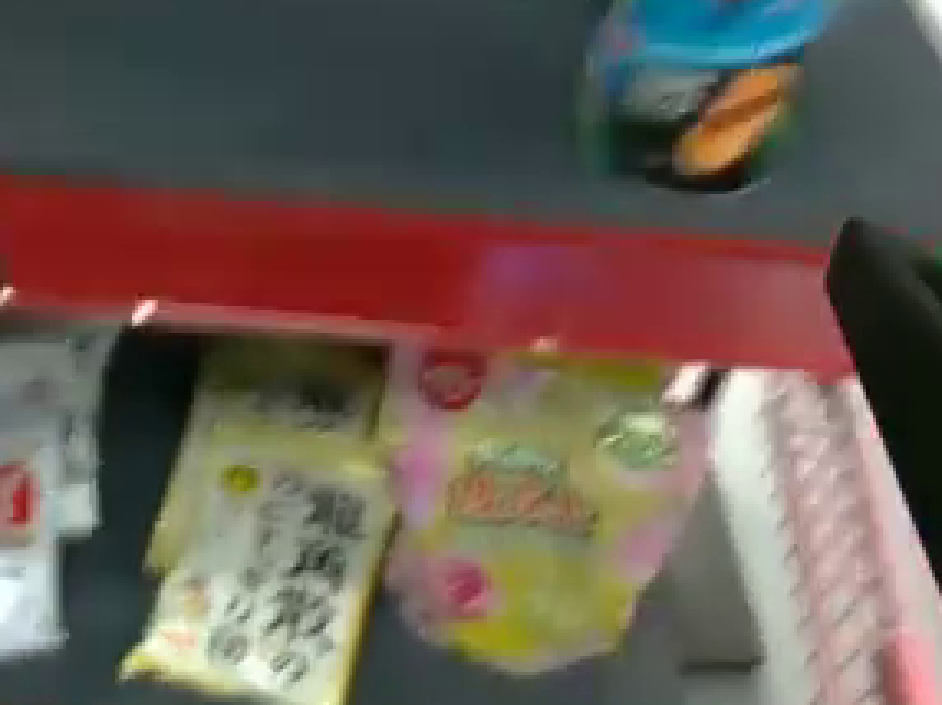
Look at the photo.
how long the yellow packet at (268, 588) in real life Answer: ~181 mm
